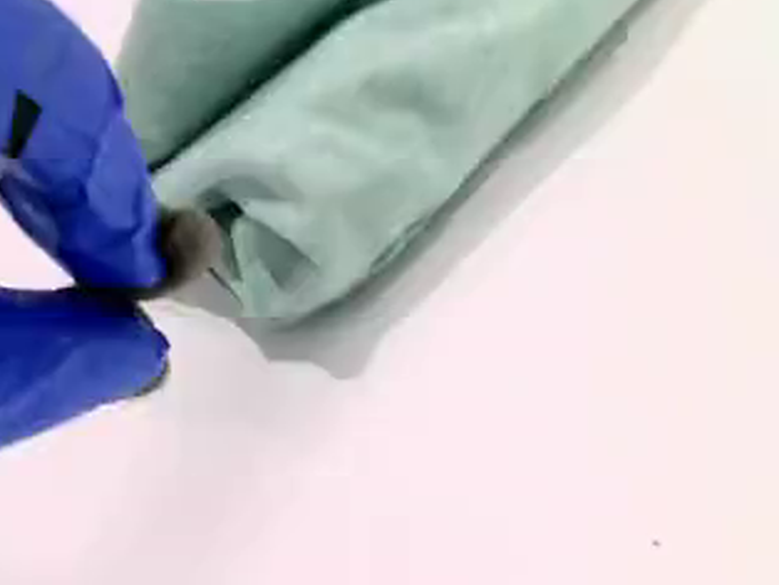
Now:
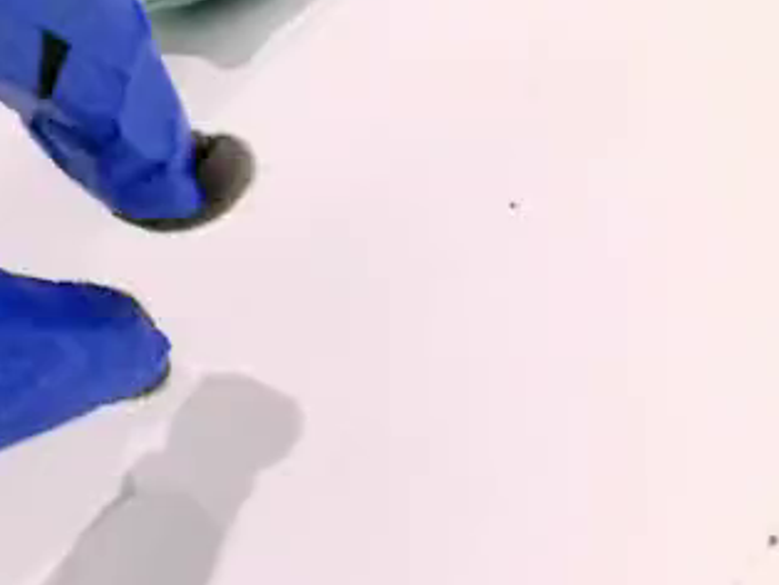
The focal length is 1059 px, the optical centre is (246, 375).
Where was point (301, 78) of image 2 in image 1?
[416, 400]
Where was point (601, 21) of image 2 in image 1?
[707, 352]
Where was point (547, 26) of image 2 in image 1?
[652, 355]
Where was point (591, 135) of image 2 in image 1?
[721, 477]
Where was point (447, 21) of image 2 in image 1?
[552, 346]
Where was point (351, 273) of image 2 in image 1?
out of view
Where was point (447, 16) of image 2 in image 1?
[551, 340]
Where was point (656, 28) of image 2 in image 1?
[764, 363]
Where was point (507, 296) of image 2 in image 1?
out of view
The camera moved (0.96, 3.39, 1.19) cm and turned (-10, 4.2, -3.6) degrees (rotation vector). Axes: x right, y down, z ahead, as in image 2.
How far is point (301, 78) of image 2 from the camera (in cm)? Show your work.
In image 1: (416, 400)
Lens distortion: too large to triangulate
Estimated depth ≈ 21.4 cm
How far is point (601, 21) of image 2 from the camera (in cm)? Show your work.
In image 1: (707, 352)
Lens distortion: too large to triangulate
Estimated depth ≈ 19.0 cm
